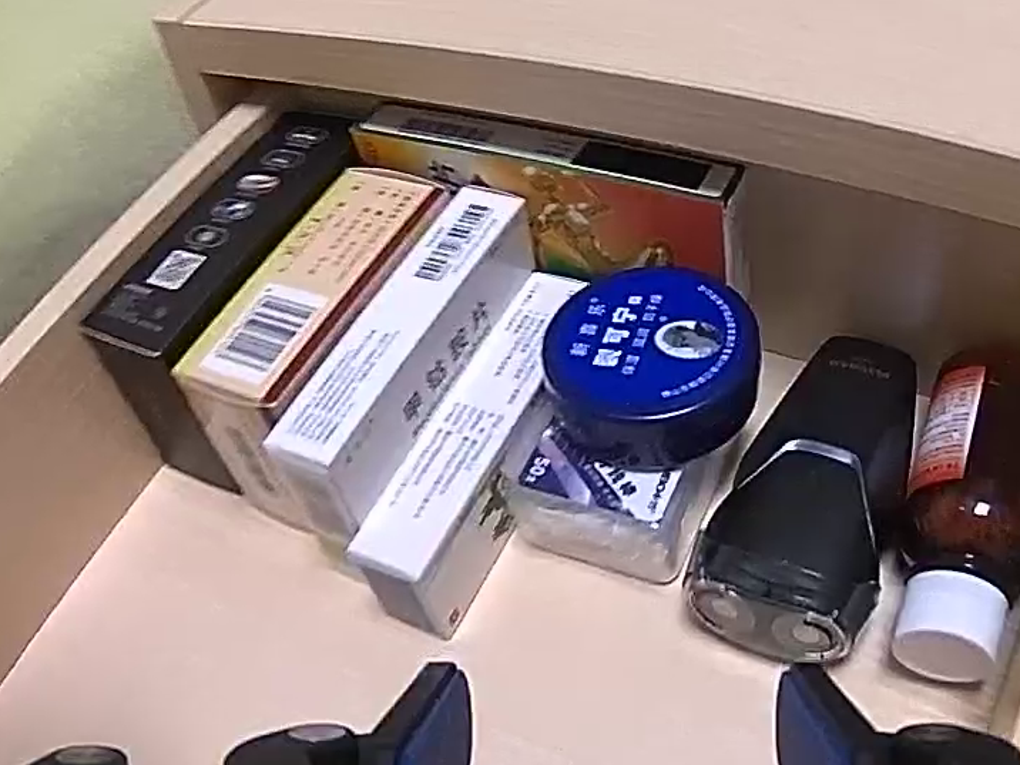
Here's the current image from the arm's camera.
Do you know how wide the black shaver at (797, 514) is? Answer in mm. 48mm
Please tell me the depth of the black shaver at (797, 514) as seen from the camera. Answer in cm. 30.6cm
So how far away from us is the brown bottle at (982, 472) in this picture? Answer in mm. 301mm
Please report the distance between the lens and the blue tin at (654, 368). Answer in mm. 319mm
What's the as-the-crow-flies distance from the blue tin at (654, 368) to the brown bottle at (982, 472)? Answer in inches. 4.0in
